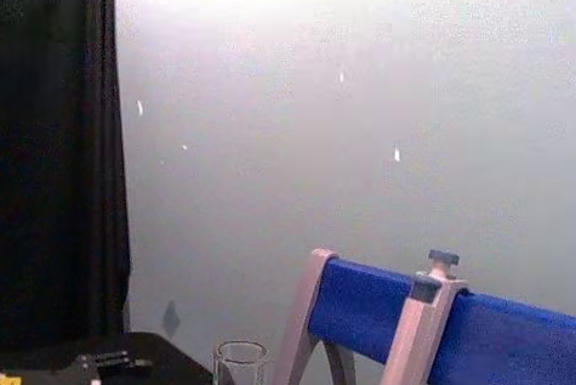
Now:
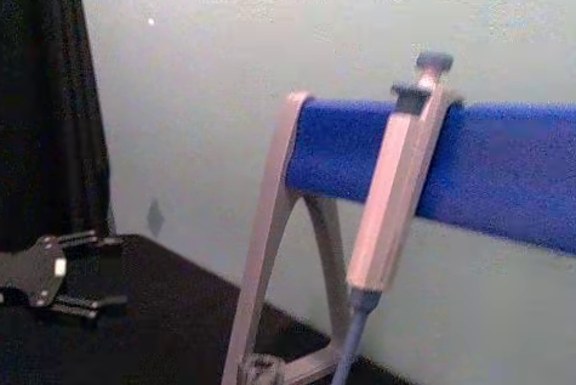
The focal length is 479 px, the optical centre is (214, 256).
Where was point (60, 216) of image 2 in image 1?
[78, 310]
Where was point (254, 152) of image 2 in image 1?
[273, 278]
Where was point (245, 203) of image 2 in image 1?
[262, 323]
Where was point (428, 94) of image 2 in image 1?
[439, 286]
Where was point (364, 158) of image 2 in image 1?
[380, 321]
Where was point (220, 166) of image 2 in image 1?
[239, 285]
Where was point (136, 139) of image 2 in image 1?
[159, 246]
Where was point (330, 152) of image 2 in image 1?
[350, 310]
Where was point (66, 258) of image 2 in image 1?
[100, 378]
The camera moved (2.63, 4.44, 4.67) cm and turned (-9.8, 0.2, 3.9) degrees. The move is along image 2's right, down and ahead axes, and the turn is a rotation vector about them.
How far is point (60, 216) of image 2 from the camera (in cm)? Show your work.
Same point in image 1: (78, 310)
Lens distortion: small
With the camera's turn undone = (78, 310) rotated by (9.8, -0.2, -3.9) degrees = (78, 237)
Parallax in y = 237 - 216 = 21 px
Pixels from centre = 237 - 256 = -19 px
Depth = (focal length · move down - pixels from centre · move ahead) / parallax = (479 · 4.44 - (-19) · 4.67) / 21 = (2126.76 - (-88.73)) / 21 = 2215.49 / 21 = 105.5 cm
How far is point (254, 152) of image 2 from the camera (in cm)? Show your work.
Same point in image 1: (273, 278)
Lens distortion: small
With the camera's turn undone = (273, 278) rotated by (9.8, -0.2, -3.9) degrees = (270, 192)
Parallax in y = 192 - 152 = 40 px
Pixels from centre = 192 - 256 = -64 px
Depth = (focal length · move down - pixels from centre · move ahead) / parallax = (479 · 4.44 - (-64) · 4.67) / 40 = (2126.76 - (-298.88)) / 40 = 2425.64 / 40 = 60.6 cm
